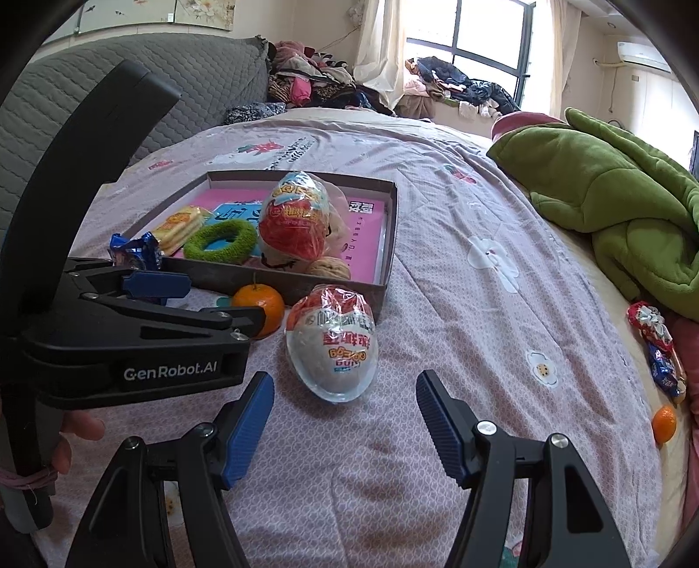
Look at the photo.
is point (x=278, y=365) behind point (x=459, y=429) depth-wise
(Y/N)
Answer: Y
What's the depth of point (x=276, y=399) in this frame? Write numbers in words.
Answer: fourteen centimetres
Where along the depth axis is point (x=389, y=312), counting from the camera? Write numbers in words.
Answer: twenty centimetres
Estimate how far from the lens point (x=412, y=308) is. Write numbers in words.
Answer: twenty-one centimetres
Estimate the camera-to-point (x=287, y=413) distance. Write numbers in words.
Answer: fourteen centimetres
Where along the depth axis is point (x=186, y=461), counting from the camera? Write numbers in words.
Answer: six centimetres
